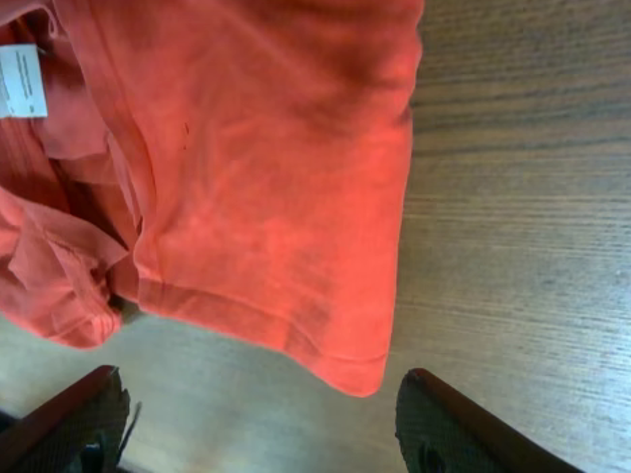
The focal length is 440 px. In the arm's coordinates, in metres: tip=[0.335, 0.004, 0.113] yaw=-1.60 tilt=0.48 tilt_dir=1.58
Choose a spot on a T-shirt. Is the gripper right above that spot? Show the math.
T-shirt: pixel (193, 196)
Spot straight below the gripper: (369, 233)
Gap right in the picture ~ -0.090 m
Gap up in the picture ~ -0.006 m, ignoring height (the point only appears above the landing spot because of the viewpoint)
Picture right, in the arm's axes = (cos(yaw), sin(yaw)) = (cos(-1.60), sin(-1.60)) = (-0.029, -1.000)
Picture up, in the arm's axes = (-sin(yaw), cos(yaw)) = (1.000, -0.029)
Move = gap right * picture right + gap up * picture up = -0.090 * (-0.029, -1.000) + (-0.006) * (1.000, -0.029) = (-0.003, 0.090) m
Target = tip + move = (0.335, 0.004) + (-0.003, 0.090) = (0.332, 0.094) m
Distance to move = sqrt((-0.003)**2 + 0.090**2) = 0.090 m
Lined up (within 0.02 m)? 0.090 >= 0.02, so no
